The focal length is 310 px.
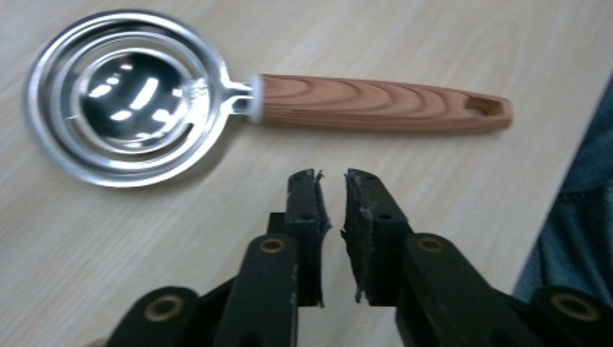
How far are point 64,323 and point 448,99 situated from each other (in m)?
0.19

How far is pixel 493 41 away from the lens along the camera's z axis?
17.6 centimetres

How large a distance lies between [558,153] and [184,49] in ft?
0.66

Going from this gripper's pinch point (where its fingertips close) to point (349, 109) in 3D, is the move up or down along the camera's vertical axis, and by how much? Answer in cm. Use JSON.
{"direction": "up", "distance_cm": 3.7}

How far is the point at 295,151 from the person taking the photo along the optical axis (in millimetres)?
149

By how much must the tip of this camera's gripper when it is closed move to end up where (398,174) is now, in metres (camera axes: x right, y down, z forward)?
(0.036, -0.007, 0.041)

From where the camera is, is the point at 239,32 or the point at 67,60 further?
the point at 239,32

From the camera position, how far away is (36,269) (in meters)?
0.12

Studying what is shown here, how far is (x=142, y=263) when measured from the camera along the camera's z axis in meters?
0.13

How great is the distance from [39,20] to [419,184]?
0.619ft

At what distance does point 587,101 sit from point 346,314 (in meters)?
0.18

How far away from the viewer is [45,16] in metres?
0.14

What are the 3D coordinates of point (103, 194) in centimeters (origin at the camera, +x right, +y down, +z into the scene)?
(-8.5, 0.9, 13.0)

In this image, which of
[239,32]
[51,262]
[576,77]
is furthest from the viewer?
[576,77]

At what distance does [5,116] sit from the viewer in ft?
0.41

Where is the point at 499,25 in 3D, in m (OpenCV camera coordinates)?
(0.111, -0.086, 0.180)

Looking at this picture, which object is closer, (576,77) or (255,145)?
(255,145)

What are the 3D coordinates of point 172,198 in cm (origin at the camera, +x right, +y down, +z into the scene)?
(-5.7, 1.1, 13.4)

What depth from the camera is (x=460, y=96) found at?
16.0cm

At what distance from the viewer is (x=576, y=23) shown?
190mm

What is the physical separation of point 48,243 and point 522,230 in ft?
0.70

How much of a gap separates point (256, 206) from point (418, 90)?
0.321ft

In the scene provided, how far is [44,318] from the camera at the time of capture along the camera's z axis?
0.12 m

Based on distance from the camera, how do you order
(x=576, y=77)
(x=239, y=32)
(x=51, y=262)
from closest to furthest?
(x=51, y=262) < (x=239, y=32) < (x=576, y=77)

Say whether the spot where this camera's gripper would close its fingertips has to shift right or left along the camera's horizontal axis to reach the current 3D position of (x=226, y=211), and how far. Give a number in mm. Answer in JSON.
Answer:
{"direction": "left", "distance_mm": 45}

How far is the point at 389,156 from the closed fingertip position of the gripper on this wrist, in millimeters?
55

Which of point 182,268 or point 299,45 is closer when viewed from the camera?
point 182,268
